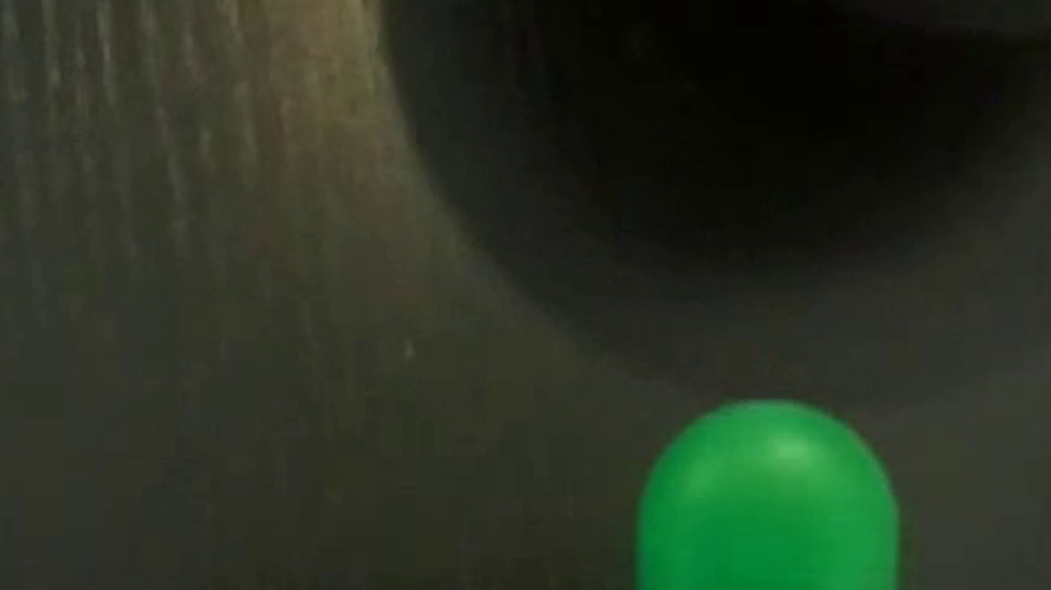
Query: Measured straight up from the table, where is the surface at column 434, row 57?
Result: 0.0 inches.
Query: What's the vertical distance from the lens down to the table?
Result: 9.1 inches.
